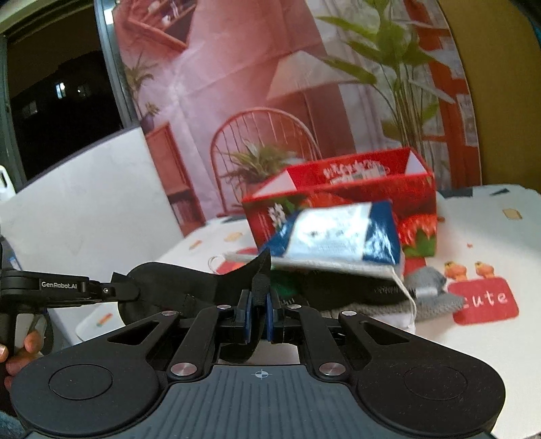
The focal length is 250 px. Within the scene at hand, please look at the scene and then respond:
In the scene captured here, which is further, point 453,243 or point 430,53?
point 430,53

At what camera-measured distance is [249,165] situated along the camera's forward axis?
0.869 metres

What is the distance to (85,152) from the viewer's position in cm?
104.3

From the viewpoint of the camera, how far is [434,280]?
0.780 feet

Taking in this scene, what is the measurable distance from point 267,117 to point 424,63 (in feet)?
1.700

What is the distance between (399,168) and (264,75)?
0.504 m

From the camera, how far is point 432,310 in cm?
20.5

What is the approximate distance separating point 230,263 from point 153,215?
0.952 metres

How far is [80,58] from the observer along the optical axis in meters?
1.085

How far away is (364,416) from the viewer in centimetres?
3.9

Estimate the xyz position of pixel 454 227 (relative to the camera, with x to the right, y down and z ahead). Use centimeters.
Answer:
(34.4, -1.4, 35.3)

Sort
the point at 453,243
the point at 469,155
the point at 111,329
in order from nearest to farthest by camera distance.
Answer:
the point at 453,243 → the point at 111,329 → the point at 469,155

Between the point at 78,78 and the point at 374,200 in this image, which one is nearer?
the point at 374,200

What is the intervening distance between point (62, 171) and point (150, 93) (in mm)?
630

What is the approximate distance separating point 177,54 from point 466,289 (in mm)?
1086

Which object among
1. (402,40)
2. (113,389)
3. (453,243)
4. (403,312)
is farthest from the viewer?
(402,40)

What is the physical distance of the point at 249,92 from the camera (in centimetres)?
72.8

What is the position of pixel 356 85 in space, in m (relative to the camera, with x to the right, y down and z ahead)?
(0.270, -0.422, 0.585)

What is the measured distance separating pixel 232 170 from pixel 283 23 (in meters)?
0.557

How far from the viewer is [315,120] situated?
0.691 meters

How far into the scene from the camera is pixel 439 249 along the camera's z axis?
1.059 feet

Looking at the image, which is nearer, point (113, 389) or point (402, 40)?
point (113, 389)

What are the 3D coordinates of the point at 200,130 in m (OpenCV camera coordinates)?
(-0.228, -0.396, 0.881)
